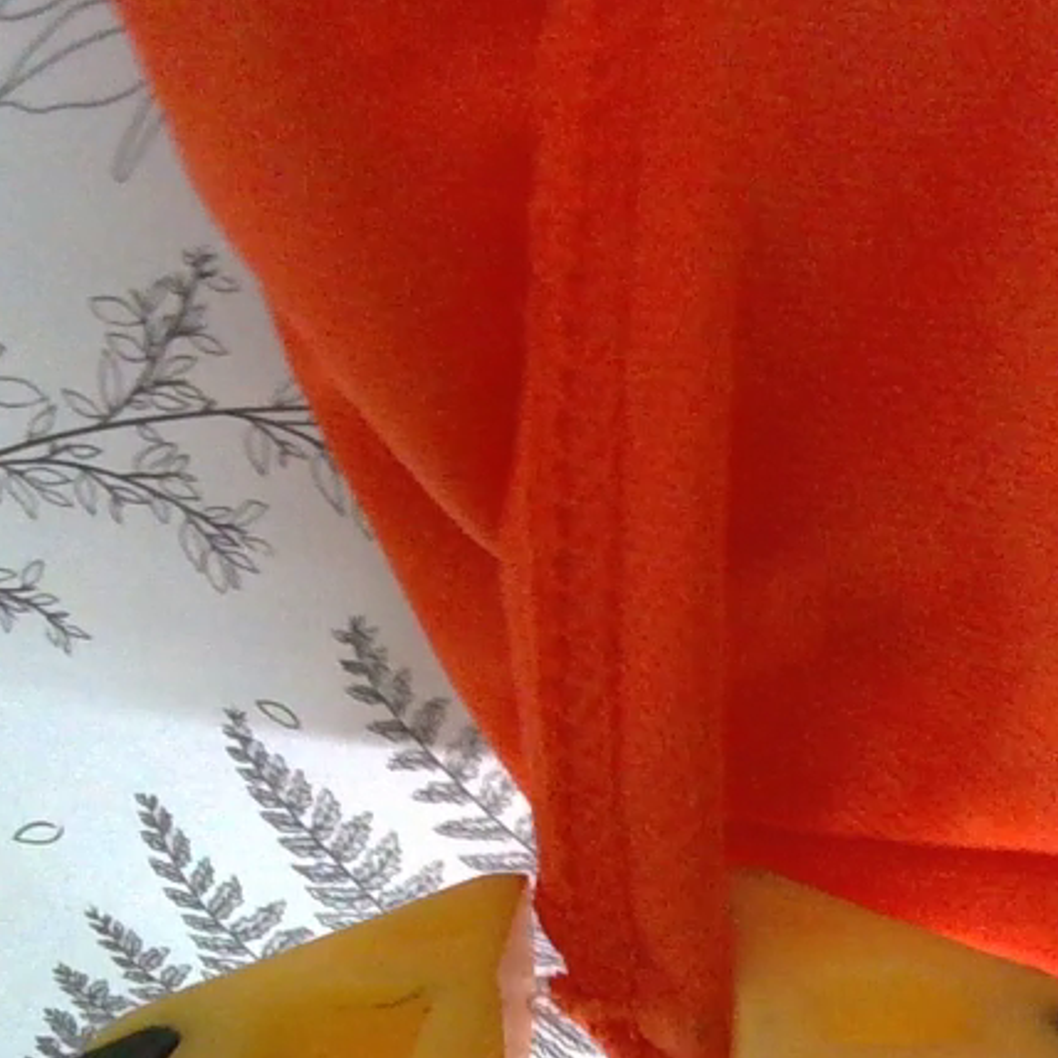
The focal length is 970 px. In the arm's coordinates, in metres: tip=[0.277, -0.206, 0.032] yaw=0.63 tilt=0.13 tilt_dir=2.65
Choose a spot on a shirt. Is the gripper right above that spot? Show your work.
Shirt: pixel (616, 715)
Spot straight below the gripper: (617, 917)
Gap right in the image ≈ 0.000 m
Gap up in the image ≈ 0.024 m
Image right, in the arm's axes = (cos(yaw), sin(yaw)) = (cos(0.63), sin(0.63)) = (0.808, 0.589)
Image up, in the arm's axes = (-sin(yaw), cos(yaw)) = (-0.589, 0.808)
Move = gap right · image right + gap up · image up = 0.000 · (0.808, 0.589) + 0.024 · (-0.589, 0.808) = (-0.014, 0.019) m
Target = tip + move = (0.277, -0.206) + (-0.014, 0.019) = (0.263, -0.187) m
Length of the move = √((-0.014)² + 0.019²) = 0.024 m
Lined up (within 0.02 m)? 0.024 ≥ 0.02, so no
